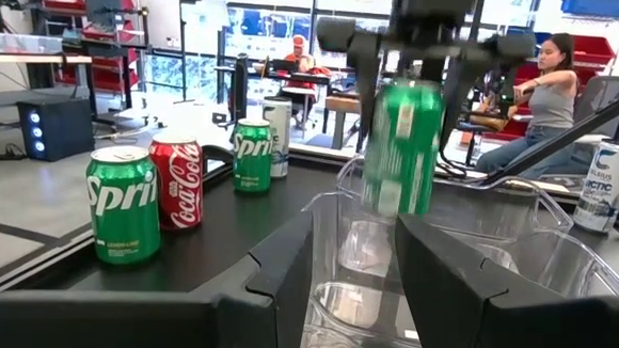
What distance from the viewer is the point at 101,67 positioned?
16.436 ft

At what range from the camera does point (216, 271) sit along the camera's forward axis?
0.421 m

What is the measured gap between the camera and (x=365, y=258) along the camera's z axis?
43.3 cm

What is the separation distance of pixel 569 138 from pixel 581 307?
817mm

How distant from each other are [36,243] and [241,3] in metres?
3.717

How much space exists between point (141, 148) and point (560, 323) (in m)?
0.445

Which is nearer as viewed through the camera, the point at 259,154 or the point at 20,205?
the point at 259,154

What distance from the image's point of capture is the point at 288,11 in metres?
4.525

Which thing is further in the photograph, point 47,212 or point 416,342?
point 47,212

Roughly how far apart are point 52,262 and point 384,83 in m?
0.396

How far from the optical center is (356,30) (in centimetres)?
29.8

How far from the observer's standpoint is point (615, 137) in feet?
2.062

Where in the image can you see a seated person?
(545, 103)

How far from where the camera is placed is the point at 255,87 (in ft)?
14.844

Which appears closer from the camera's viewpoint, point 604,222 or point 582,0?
point 604,222

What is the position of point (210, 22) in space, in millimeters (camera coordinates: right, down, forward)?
(-1318, -2023, 4646)

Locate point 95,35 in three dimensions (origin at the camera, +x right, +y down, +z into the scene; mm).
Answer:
(-2858, -1850, 4689)

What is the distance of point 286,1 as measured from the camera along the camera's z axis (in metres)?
4.529
